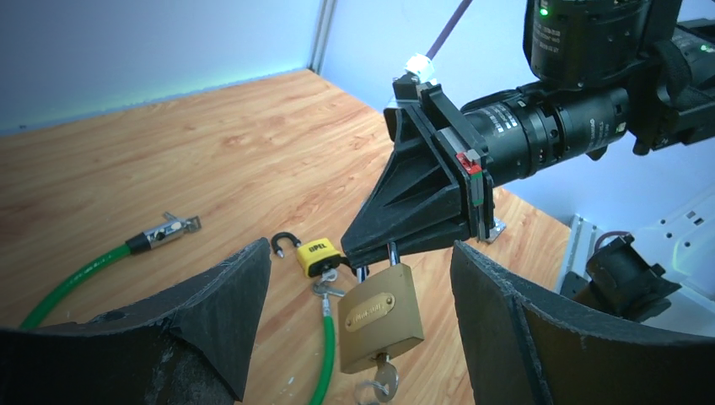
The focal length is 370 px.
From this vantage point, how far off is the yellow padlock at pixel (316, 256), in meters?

The yellow padlock at pixel (316, 256) has a depth from the camera of 0.445 m.

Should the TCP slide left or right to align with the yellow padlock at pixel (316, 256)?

Relative to the gripper, the yellow padlock at pixel (316, 256) is on the left.

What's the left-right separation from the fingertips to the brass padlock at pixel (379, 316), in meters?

The lateral offset of the brass padlock at pixel (379, 316) from the gripper fingertips is 0.010 m to the right.

